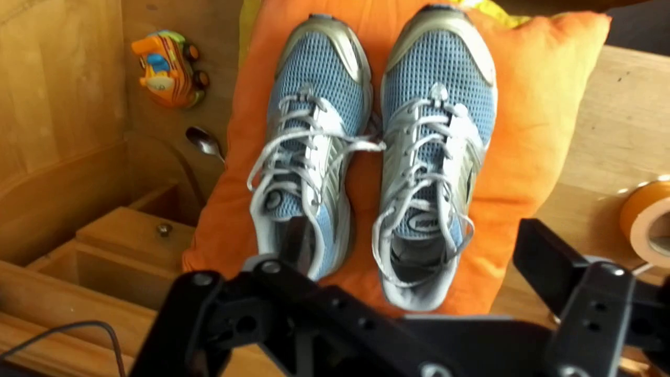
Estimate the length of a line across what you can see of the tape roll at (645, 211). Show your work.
Actual size ≈ 10.6 cm
Opposite edges: (644, 186), (644, 260)
Apparent size = 260 − 186 = 74 px
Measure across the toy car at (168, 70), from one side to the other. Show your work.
Actual size ≈ 9.3 cm
Opposite edges: (140, 82), (196, 60)
Apparent size = √((196 − 140)² + (82 − 60)²) = 60 px
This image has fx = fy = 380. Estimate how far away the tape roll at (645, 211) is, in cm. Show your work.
Depth = focal length × actual size / apparent size = 380 × 10.6 / 74 = 54.4 cm
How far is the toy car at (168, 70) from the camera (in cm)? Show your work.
Depth = focal length × actual size / apparent size = 380 × 9.3 / 60 = 58.9 cm
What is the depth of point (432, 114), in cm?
30.7
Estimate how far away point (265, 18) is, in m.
0.391
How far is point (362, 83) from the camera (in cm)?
34.9
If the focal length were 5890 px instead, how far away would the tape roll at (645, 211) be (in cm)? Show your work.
Depth = focal length × actual size / apparent size = 5890 × 10.6 / 74 = 843.7 cm
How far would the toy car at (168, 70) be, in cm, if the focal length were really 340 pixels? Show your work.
Depth = focal length × actual size / apparent size = 340 × 9.3 / 60 = 52.7 cm
